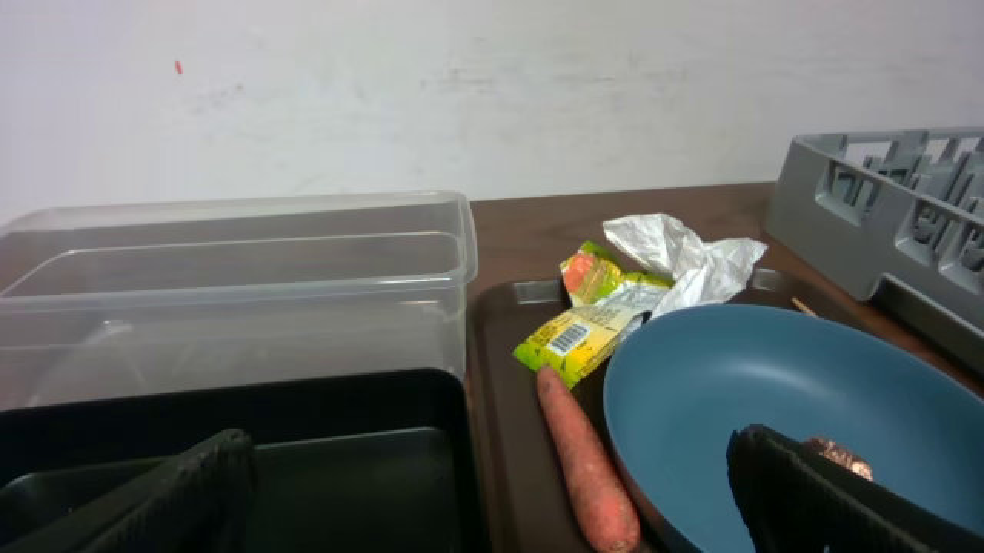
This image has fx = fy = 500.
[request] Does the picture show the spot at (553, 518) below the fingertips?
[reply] Yes.
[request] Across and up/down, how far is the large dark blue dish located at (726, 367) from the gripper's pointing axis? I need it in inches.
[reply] Shift 6.1 in right and 5.1 in down.
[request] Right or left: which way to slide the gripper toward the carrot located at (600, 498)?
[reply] Hmm, right.
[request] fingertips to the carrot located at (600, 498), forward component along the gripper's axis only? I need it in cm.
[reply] Roughly 9.6 cm ahead of the tips.
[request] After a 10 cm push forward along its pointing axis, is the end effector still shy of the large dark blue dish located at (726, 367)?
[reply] Yes.
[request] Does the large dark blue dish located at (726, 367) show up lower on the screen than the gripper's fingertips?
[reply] No.
